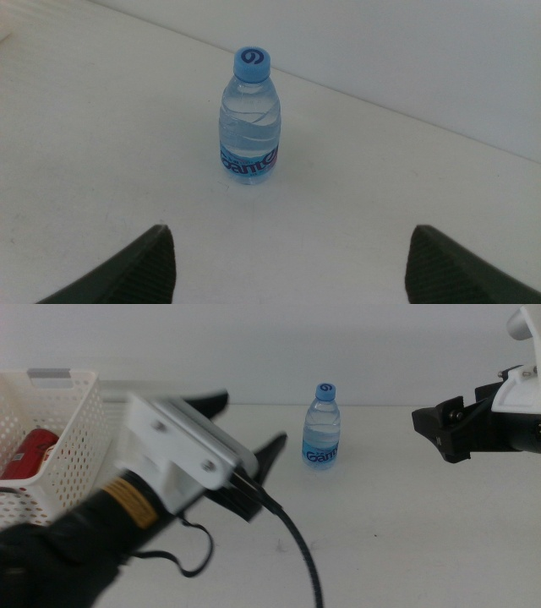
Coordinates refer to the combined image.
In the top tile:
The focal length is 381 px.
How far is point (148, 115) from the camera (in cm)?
49.3
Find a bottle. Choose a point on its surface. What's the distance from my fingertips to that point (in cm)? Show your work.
Where the fingertips would meet: at (288, 257), depth ≈ 11.9 cm
Bottle: at (251, 119), depth ≈ 36.2 cm
Forward = object depth - fingertip depth = 36.2 - 11.9 = 24.3 cm
Right of the fingertips ≈ -2.0 cm
Down from the fingertips ≈ -6.5 cm
Straight-line distance = √(forward² + right² + down²) = √(24.3² + (-2.0)² + (-6.5)²) = 25.2 cm
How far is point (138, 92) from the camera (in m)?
0.52
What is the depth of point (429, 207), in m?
0.45
